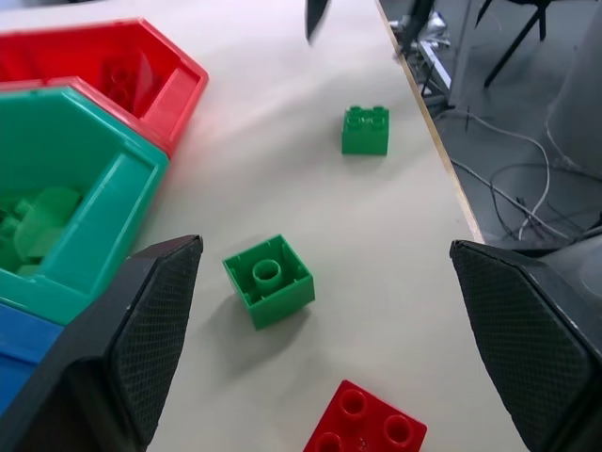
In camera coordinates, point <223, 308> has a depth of 19.3 centimeters.
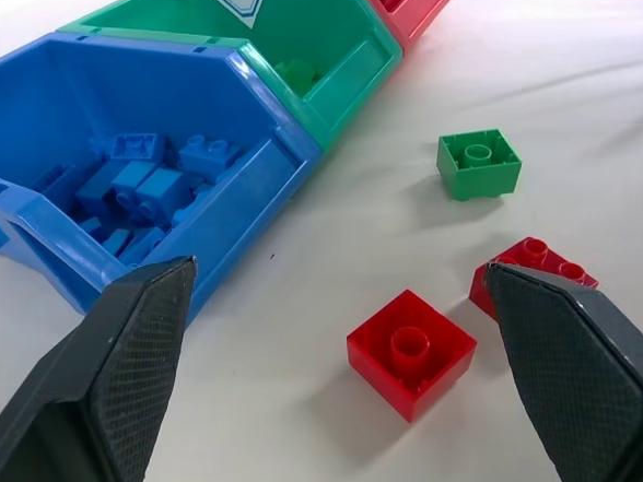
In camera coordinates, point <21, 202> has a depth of 15.3 centimeters.
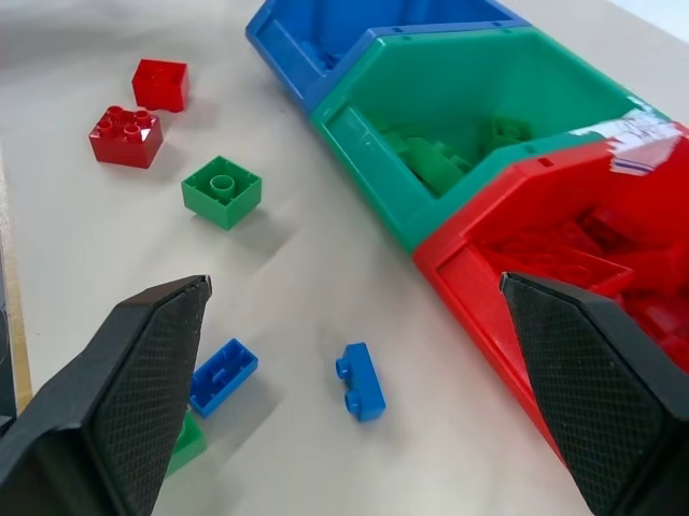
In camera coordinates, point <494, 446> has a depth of 19.9 centimeters.
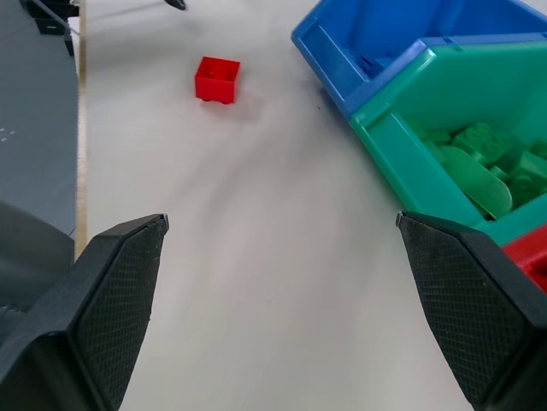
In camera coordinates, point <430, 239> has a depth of 8.5 centimeters.
